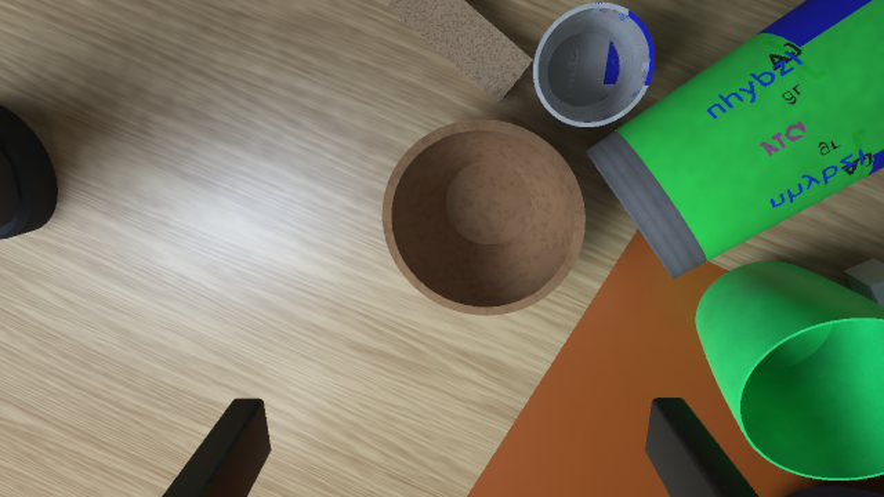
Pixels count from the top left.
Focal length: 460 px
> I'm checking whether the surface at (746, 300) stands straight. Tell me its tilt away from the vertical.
5 degrees
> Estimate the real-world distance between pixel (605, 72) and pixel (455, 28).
3 inches
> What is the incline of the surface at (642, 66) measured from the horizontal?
84 degrees
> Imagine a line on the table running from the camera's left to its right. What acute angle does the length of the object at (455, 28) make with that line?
38 degrees
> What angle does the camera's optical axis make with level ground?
68 degrees
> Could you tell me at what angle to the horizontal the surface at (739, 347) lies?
88 degrees
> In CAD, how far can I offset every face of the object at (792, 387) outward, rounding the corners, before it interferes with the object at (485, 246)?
3 inches
